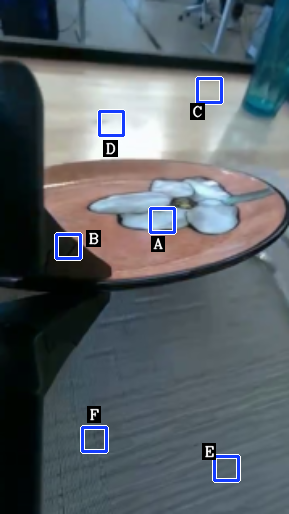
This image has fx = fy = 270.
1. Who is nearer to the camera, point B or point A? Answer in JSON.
{"estimate": "point B"}
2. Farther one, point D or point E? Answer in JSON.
{"estimate": "point D"}
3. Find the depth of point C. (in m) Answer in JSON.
{"estimate_m": 0.472}
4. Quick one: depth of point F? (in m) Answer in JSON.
{"estimate_m": 0.144}
